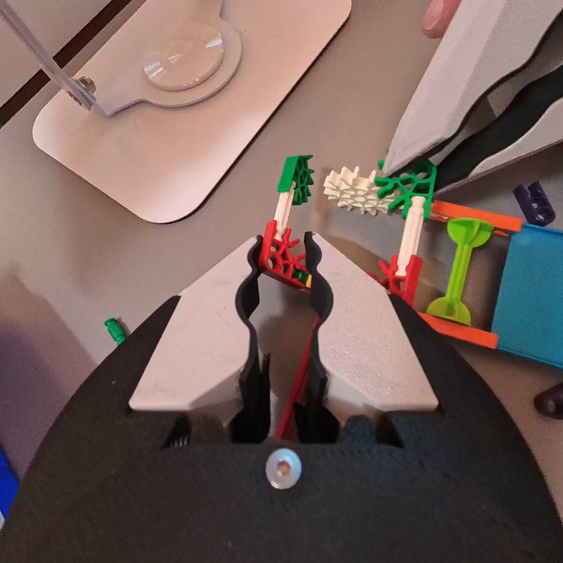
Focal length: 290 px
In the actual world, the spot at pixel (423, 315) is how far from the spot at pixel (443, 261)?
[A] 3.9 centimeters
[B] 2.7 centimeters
[A]

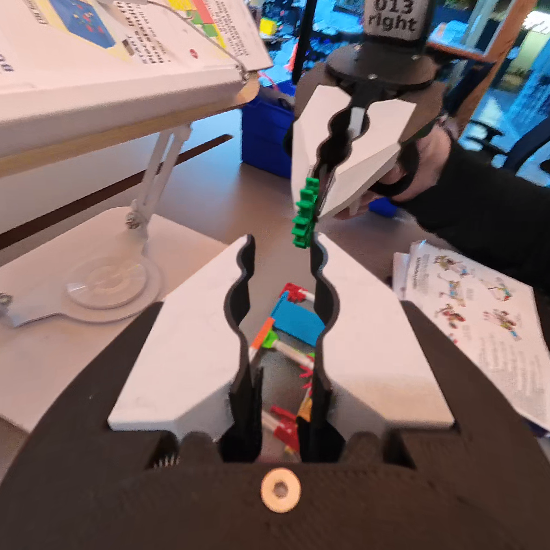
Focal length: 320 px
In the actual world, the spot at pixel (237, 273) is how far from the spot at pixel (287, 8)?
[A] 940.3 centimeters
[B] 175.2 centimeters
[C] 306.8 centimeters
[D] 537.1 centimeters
[D]

